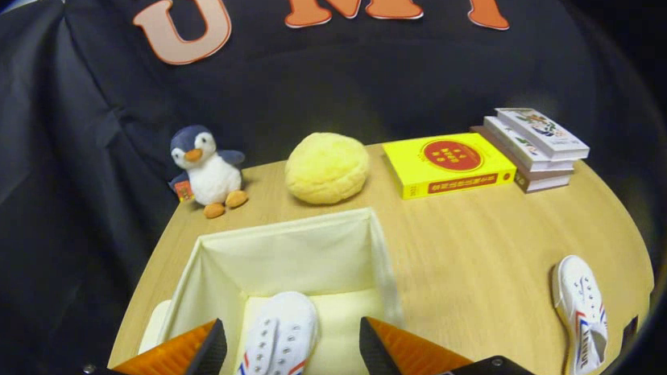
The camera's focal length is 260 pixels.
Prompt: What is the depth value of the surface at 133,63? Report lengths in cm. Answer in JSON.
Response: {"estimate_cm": 58.2}

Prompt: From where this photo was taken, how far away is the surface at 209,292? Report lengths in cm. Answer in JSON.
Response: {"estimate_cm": 25.0}

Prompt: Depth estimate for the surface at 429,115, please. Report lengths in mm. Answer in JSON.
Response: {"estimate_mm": 724}

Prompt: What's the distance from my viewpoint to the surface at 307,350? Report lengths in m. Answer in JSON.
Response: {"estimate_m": 0.245}

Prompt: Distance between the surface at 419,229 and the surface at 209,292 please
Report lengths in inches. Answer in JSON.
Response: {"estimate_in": 13.5}

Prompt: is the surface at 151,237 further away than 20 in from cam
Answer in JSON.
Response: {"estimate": true}

